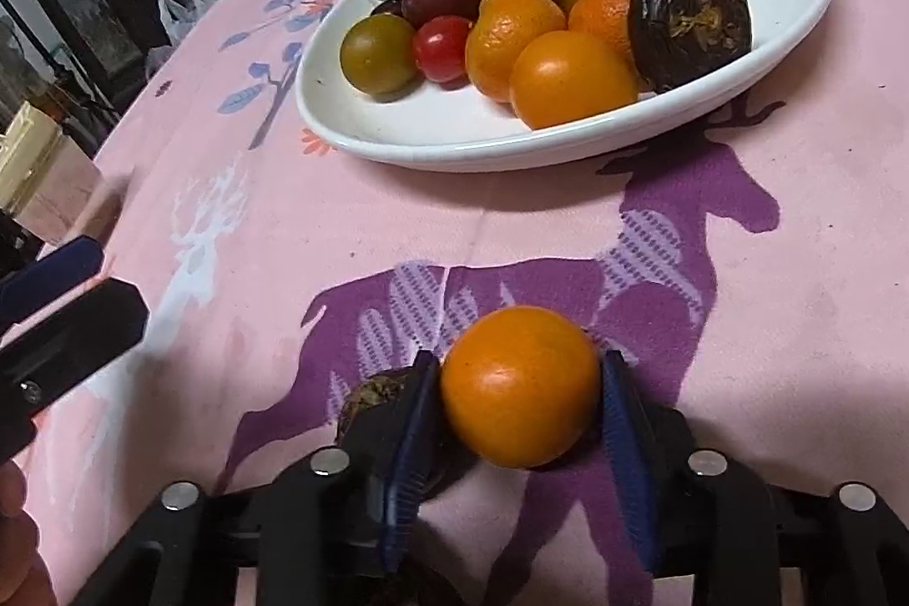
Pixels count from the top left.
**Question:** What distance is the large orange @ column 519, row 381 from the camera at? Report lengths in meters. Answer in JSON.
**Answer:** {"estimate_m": 0.105}

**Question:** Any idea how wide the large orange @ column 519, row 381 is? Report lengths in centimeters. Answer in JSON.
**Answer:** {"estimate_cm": 3.5}

